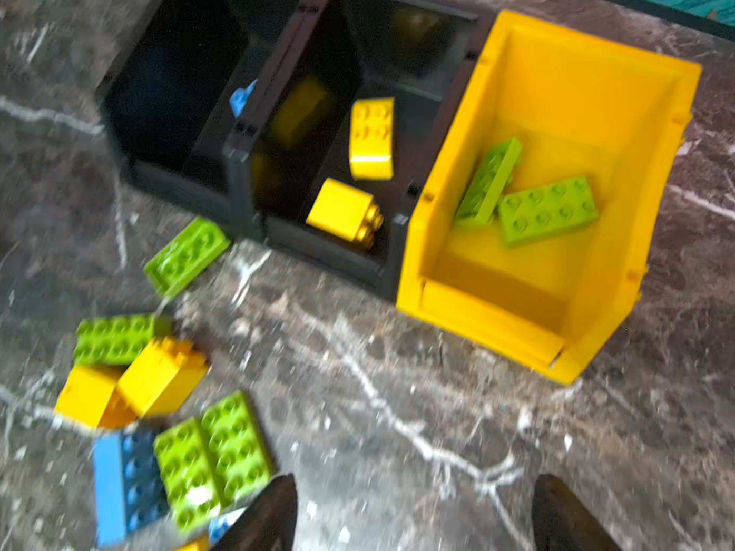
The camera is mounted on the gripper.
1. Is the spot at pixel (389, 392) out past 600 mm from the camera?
No.
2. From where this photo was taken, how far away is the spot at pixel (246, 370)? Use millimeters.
About 288 mm.
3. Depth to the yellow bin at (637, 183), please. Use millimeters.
About 188 mm.
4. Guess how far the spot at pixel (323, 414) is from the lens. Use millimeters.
About 265 mm.
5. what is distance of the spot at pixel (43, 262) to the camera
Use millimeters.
About 358 mm.
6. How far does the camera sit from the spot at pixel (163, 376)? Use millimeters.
About 269 mm.
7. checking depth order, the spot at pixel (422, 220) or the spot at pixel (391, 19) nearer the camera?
The spot at pixel (422, 220).
